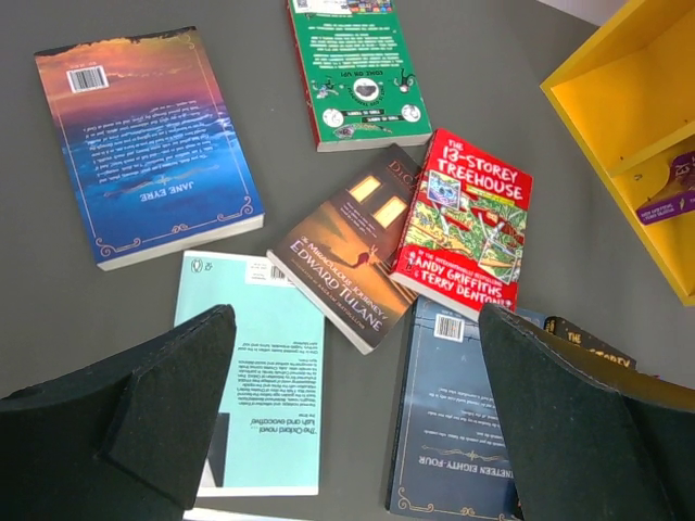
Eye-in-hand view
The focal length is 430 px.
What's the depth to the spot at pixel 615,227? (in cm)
54.3 cm
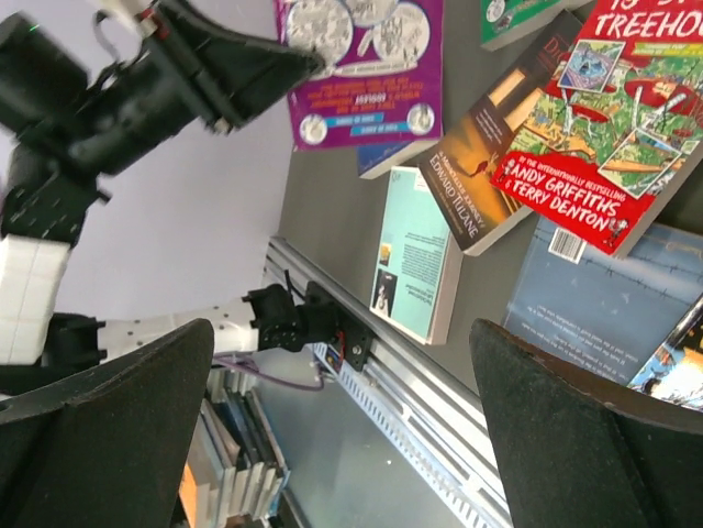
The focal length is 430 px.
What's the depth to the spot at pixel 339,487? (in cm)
68.5 cm
